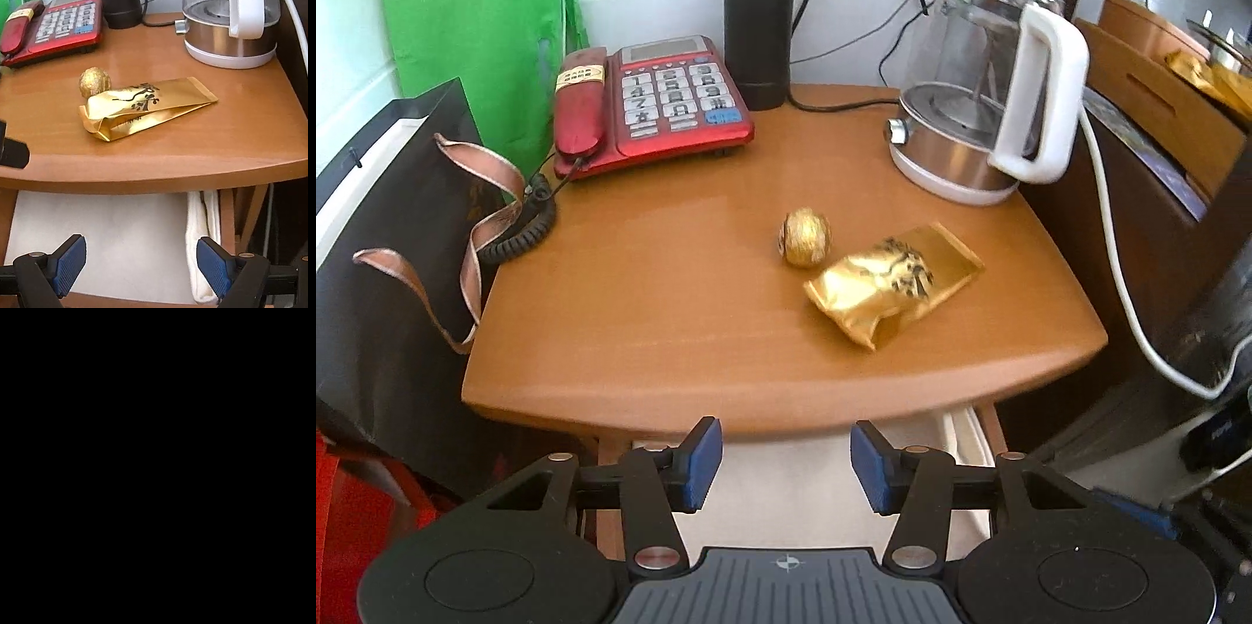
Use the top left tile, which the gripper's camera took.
gripper aperture needed for the gold ball seen at (95,82) in cm? A rough figure will do.
4
Please tell me the depth of the gold ball seen at (95,82) as seen from the camera. Measure in cm. A rough figure will do.
30
How far away from the viewer does the folded white cloth seen at (195,224) sit in cm? A rough figure will do.
31
I need to know which is nearer the camera, the open drawer seen at (100,245) or the counter seen at (217,152).
counter
